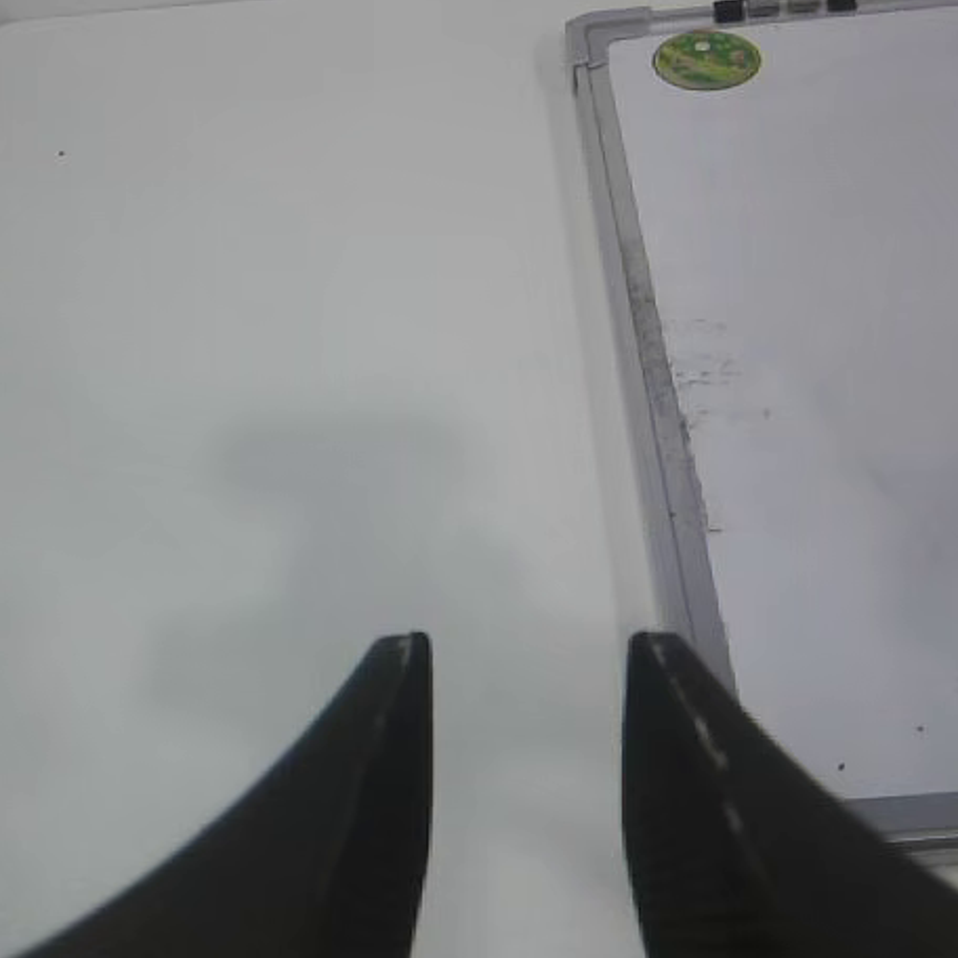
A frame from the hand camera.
Prompt: need to line the fingers up with the blackboard near column 887, row 387, which way, left or right?
Response: Right.

Prompt: how far away is the blackboard near column 887, row 387 from the camera in this shot
Response: Approx. 39.4 cm.

